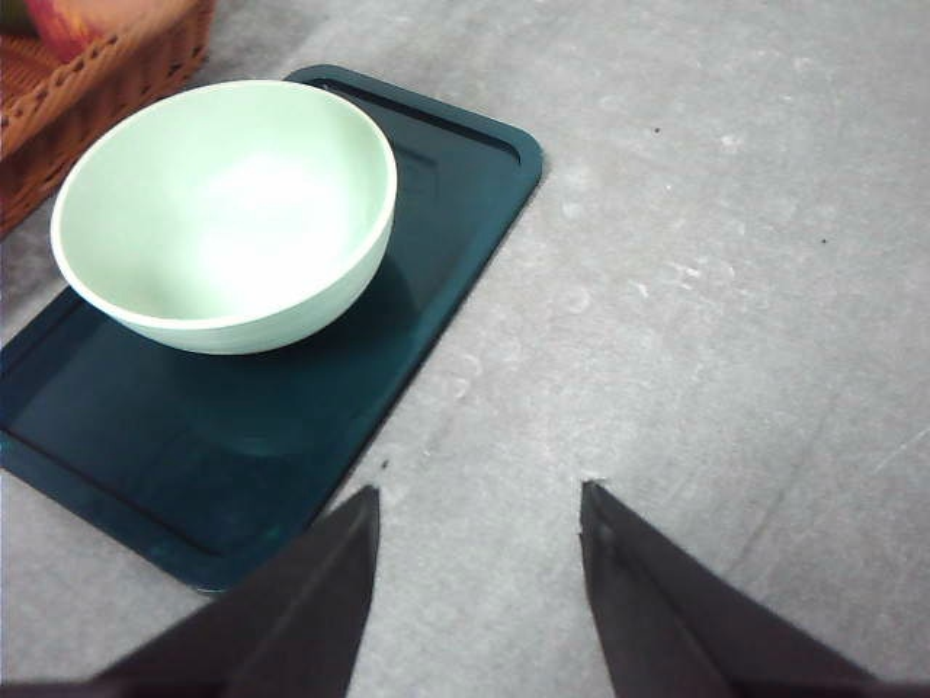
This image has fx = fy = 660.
Q1. If the bowl at column 221, row 224 were slid straight up to the top edge of the photo, would it still be in the left half? Answer in JSON.
A1. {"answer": "yes"}

Q2. If the hand sits mid-frame, which side of it, left or right, has less room to spare because of the tray at column 201, row 458? Answer in JSON.
A2. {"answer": "left"}

Q3. In photo terms, if a rope tied to the tray at column 201, row 458 is pulled leftwards, does the tray at column 201, row 458 move toward the centre or away from the centre? Answer in JSON.
A3. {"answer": "away from the centre"}

